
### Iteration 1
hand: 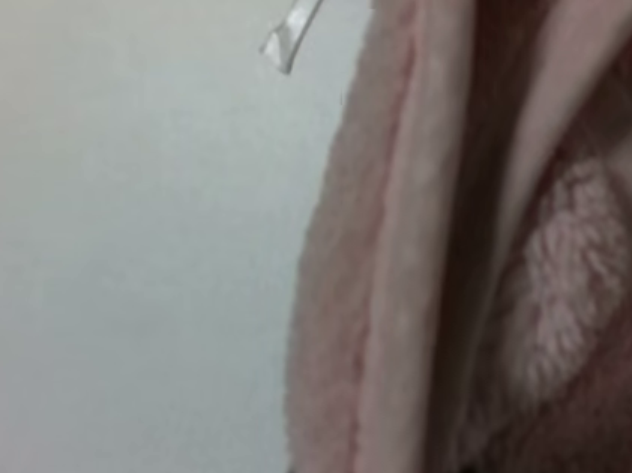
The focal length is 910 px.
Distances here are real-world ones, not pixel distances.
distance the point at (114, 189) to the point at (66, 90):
2.6cm

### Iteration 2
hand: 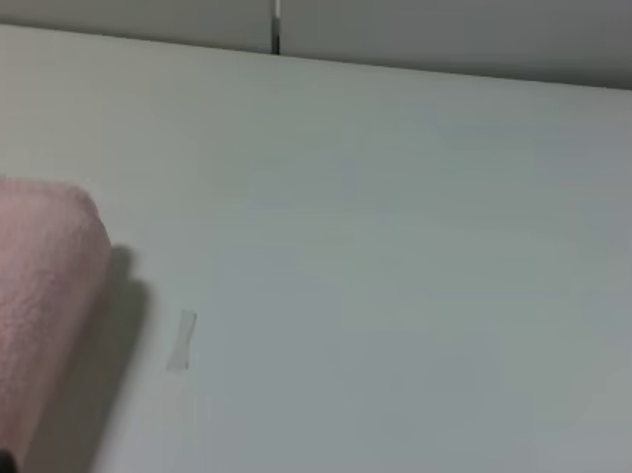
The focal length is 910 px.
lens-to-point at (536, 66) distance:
69.4cm
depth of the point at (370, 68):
68.4cm
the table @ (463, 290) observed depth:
51.4cm

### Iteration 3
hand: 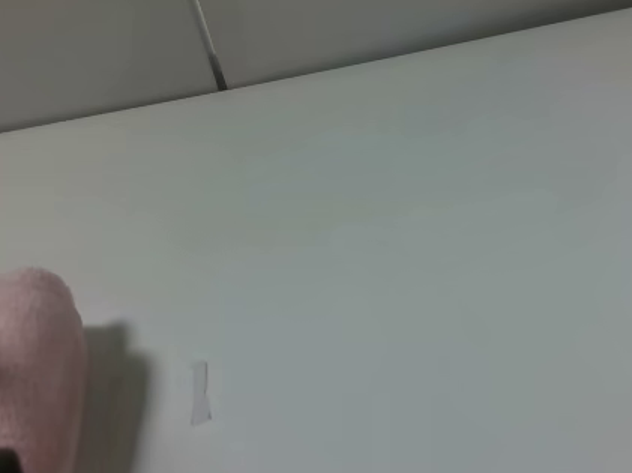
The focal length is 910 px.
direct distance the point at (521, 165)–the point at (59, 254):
30.0cm
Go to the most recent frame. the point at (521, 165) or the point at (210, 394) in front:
the point at (210, 394)
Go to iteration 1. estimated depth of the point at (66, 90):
21.7cm
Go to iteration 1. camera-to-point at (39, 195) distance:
22.0cm
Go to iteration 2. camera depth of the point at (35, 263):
44.3cm
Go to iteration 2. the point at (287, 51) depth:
71.4cm
